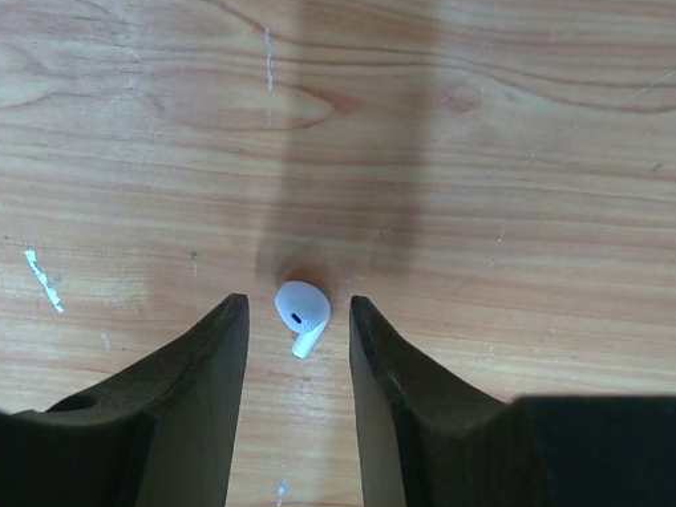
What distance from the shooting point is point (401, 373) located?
0.09 m

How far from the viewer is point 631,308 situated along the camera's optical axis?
172mm

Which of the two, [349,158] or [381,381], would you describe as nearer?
[381,381]

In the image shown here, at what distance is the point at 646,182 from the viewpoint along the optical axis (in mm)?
142

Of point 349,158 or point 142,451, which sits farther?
point 349,158

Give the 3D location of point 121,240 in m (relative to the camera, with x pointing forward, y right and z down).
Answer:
(0.152, -0.065, -0.004)

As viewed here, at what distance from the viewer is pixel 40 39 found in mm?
116

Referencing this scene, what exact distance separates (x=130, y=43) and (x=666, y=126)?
0.13 metres

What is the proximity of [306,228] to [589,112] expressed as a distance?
80 mm

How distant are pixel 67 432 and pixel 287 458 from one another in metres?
0.20

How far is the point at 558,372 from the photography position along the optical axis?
0.19 metres

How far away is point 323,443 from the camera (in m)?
0.22

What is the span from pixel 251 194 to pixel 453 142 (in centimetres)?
5.6

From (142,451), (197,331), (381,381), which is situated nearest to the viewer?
(142,451)

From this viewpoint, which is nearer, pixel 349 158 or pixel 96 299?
pixel 349 158

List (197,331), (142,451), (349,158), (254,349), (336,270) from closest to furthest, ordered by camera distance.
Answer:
(142,451) → (197,331) → (349,158) → (336,270) → (254,349)

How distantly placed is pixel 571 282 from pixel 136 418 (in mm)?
141

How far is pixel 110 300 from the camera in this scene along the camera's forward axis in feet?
0.55

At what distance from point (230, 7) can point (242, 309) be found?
0.240 feet

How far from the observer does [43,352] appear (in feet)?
0.59

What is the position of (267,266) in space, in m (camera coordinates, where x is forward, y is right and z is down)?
(0.158, -0.022, 0.004)

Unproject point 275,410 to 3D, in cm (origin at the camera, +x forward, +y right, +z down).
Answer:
(20.3, -2.5, 6.2)

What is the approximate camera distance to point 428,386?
0.08 m
